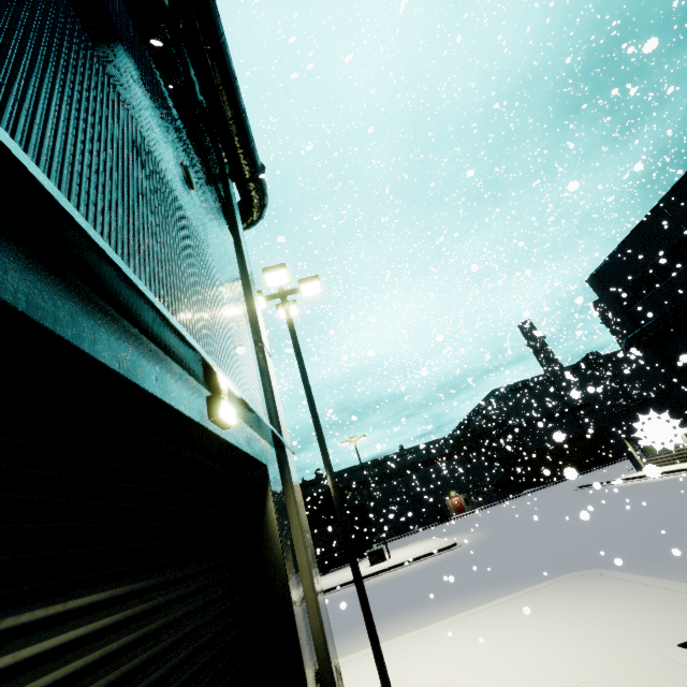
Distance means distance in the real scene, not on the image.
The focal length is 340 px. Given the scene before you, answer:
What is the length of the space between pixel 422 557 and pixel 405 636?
15.8 metres

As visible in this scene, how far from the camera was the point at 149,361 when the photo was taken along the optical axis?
2.75 meters

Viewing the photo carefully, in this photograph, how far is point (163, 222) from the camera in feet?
13.4

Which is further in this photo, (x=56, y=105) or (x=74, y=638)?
(x=56, y=105)

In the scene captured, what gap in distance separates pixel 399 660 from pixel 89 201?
35.9ft

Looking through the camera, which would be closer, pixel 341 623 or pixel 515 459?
pixel 341 623

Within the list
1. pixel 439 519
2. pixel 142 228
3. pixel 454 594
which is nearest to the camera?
pixel 142 228

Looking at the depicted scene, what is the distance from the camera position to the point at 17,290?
163 centimetres

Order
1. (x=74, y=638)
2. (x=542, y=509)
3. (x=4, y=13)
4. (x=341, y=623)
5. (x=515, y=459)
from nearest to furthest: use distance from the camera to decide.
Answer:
(x=74, y=638), (x=4, y=13), (x=341, y=623), (x=542, y=509), (x=515, y=459)

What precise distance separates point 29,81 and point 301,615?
22.2ft

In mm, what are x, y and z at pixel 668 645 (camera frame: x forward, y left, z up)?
(5520, -5218, -4855)

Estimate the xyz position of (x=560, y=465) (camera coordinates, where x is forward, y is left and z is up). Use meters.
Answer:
(52.69, -33.34, -18.69)

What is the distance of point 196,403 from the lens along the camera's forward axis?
3.50 metres

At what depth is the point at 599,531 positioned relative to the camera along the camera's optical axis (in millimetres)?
15180

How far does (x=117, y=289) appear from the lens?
228cm

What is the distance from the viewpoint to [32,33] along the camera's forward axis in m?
2.40

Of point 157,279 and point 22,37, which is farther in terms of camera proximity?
point 157,279

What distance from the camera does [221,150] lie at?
11445 millimetres

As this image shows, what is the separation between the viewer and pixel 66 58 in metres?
2.79

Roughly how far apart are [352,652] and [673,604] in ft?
28.6

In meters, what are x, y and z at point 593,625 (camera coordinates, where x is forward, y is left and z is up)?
(6.93, -5.03, -5.68)

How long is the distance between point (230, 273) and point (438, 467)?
2073 inches

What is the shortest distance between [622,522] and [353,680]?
1441 cm
